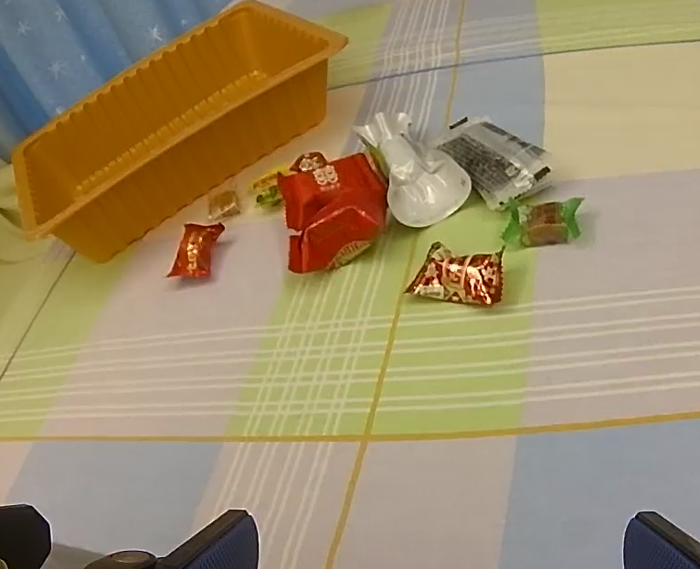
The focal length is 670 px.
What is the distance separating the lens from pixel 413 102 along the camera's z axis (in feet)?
1.695

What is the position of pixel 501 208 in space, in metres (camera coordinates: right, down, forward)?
(0.085, -0.044, 0.382)

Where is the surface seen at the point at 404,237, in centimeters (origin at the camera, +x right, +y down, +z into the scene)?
(3.2, -2.8, 40.3)

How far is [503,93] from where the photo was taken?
0.486 meters

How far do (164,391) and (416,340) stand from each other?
0.490 ft

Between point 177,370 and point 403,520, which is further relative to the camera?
point 177,370

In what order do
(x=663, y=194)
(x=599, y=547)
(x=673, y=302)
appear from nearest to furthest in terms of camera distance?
1. (x=599, y=547)
2. (x=673, y=302)
3. (x=663, y=194)

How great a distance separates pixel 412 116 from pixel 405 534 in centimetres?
32.8

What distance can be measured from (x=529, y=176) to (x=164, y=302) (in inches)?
9.54

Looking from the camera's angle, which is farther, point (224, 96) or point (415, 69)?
point (224, 96)

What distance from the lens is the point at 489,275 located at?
1.113 feet

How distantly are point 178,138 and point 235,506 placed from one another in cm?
26.2

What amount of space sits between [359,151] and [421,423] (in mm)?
245

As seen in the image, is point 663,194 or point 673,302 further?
point 663,194

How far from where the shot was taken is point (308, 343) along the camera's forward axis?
0.367m

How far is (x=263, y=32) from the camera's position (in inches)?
23.71

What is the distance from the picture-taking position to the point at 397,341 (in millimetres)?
347

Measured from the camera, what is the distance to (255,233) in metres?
0.457

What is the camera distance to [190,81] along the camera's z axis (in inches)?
24.81

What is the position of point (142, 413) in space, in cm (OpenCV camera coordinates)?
(-12.0, 7.1, 37.5)

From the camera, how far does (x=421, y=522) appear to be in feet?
0.883

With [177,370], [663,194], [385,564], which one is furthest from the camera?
[177,370]

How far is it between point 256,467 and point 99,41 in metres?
1.130
